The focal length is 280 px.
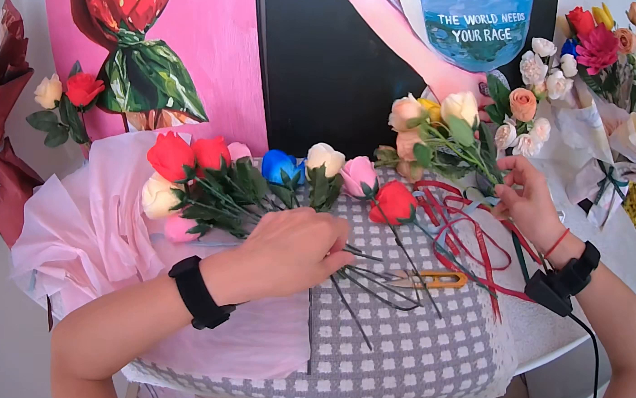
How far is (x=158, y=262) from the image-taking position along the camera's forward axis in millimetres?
274

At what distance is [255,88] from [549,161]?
2.059 ft

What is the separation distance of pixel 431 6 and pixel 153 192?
42.8 centimetres

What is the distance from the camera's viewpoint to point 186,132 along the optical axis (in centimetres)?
42.9

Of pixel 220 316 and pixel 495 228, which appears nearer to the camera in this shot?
pixel 220 316

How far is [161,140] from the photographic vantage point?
272 millimetres

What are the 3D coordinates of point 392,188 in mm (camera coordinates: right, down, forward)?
(96, -12, 349)

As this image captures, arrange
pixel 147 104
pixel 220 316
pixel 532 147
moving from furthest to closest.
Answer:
1. pixel 147 104
2. pixel 532 147
3. pixel 220 316

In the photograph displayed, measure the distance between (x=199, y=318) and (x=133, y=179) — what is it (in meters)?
0.253

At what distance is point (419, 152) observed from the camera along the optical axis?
1.020 feet

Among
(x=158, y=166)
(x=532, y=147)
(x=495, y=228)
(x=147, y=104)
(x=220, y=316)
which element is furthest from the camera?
(x=147, y=104)

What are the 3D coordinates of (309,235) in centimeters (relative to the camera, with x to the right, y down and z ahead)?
(-0.7, 3.0, 22.8)

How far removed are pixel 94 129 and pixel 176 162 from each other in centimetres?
33.5

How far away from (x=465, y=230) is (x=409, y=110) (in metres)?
0.187

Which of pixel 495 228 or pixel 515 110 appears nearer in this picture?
pixel 515 110

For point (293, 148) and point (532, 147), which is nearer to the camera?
point (532, 147)

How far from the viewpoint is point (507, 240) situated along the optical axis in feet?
1.108

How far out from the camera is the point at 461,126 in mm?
287

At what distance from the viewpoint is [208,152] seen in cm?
31.5

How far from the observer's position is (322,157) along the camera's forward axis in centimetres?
36.8

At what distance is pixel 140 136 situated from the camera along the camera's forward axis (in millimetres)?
398

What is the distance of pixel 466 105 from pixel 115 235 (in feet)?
1.488

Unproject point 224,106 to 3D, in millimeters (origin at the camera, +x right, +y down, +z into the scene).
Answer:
(-146, -142, 400)
